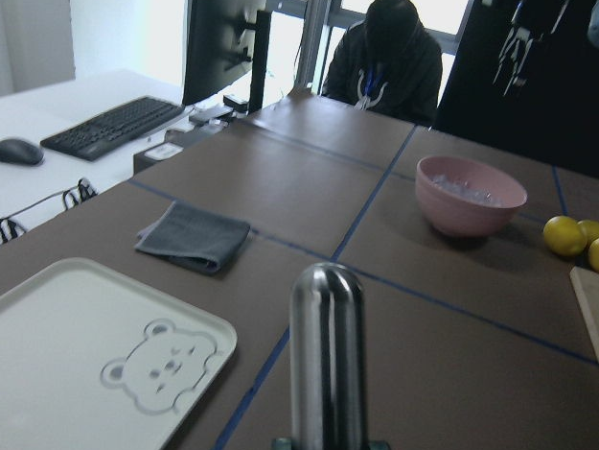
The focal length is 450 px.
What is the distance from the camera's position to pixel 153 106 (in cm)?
136.3

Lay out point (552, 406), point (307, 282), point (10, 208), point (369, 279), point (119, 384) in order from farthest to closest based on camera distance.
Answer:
point (10, 208) > point (369, 279) > point (552, 406) > point (119, 384) > point (307, 282)

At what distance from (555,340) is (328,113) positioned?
0.897 m

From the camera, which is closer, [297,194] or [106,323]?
[106,323]

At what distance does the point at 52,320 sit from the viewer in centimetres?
50.7

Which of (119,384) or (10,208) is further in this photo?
(10,208)

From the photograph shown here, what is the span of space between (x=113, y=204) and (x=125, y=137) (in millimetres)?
494

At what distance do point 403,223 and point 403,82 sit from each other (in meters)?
1.280

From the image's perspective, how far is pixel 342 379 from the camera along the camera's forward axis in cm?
12.4

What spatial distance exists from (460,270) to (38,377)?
1.996ft

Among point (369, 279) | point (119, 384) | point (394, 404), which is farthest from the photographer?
point (369, 279)

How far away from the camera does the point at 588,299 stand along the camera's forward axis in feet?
2.307

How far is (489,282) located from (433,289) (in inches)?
4.31

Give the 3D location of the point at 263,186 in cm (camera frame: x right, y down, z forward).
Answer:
(-7.1, -7.5, 87.2)

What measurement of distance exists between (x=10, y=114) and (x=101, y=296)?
91.1 centimetres

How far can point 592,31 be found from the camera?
2.256 ft

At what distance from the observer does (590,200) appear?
1.097 meters

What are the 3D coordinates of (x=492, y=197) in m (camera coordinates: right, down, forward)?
(0.381, -0.055, 0.883)

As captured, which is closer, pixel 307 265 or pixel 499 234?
pixel 307 265

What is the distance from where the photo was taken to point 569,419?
0.510 meters

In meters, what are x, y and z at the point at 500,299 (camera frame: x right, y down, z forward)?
(0.310, 0.115, 0.686)

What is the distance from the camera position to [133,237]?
66.8 centimetres

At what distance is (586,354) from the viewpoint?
610 mm
